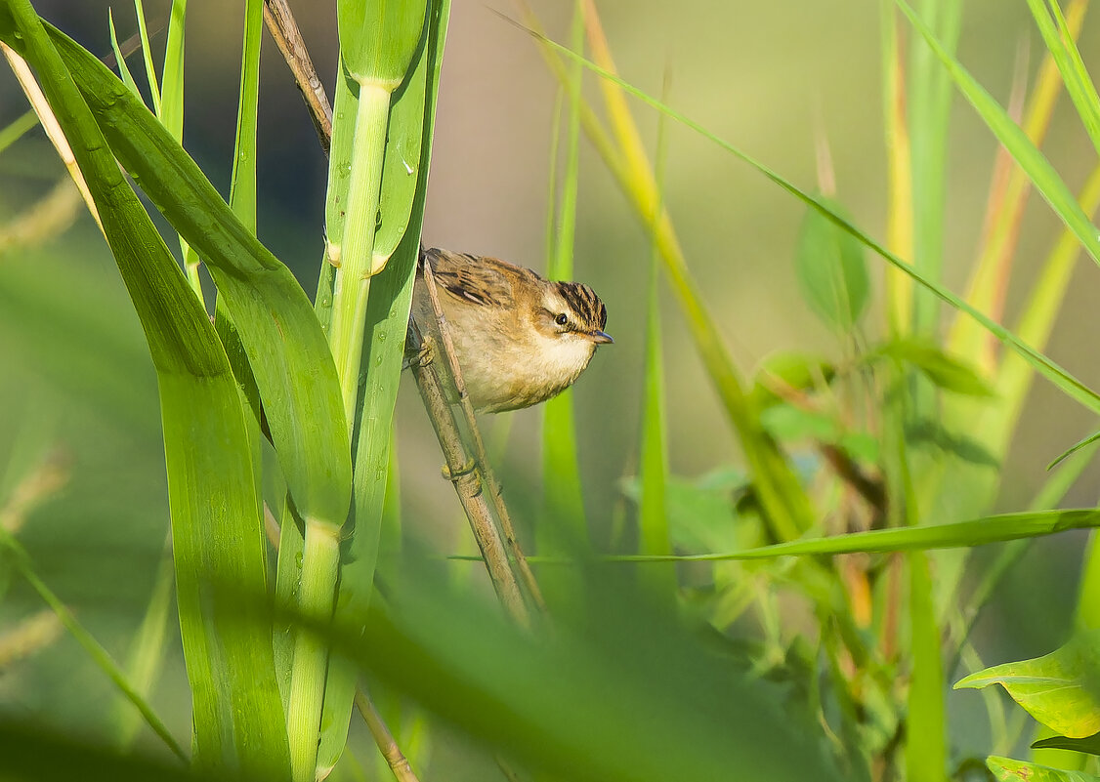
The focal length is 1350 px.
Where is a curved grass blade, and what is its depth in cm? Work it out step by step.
Position in the image: (244, 293)
Opposite edges: (51, 28), (346, 513)
Size in the image = √((346 − 51)² + (513 − 28)²) = 568 px
Actual size ≈ 17.7 cm
Depth = focal length × actual size ÷ size in the image = 1350 × 17.7 ÷ 568 = 42.1 cm
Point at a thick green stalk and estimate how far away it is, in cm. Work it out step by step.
Position in the image: (359, 240)
Opposite edges: (349, 422), (375, 85)
Size in the image = √((375 − 349)² + (422 − 85)²) = 338 px
Actual size ≈ 11.7 cm
Depth = focal length × actual size ÷ size in the image = 1350 × 11.7 ÷ 338 = 46.7 cm
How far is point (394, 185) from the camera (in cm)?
48.3
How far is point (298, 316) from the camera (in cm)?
42.5
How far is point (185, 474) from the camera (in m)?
0.409
